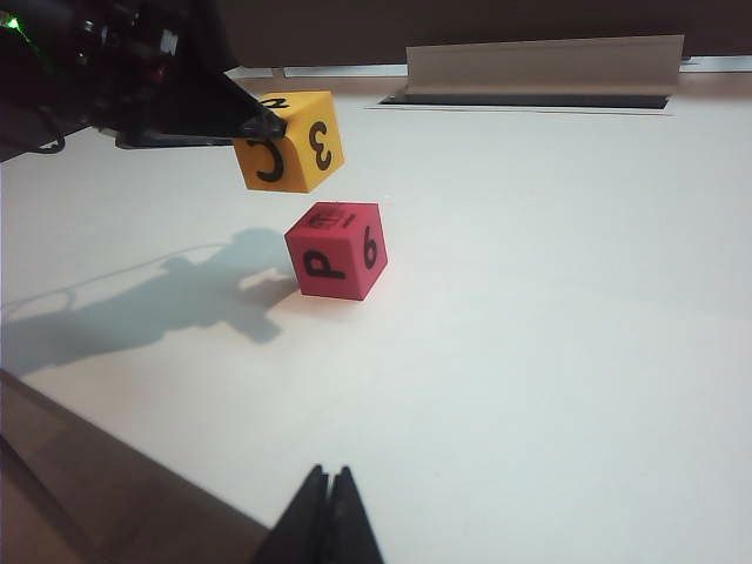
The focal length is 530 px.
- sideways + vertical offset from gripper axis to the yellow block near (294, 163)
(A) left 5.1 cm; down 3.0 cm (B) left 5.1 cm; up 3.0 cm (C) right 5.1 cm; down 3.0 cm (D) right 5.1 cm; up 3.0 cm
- A
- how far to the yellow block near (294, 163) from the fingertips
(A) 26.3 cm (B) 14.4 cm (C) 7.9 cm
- A
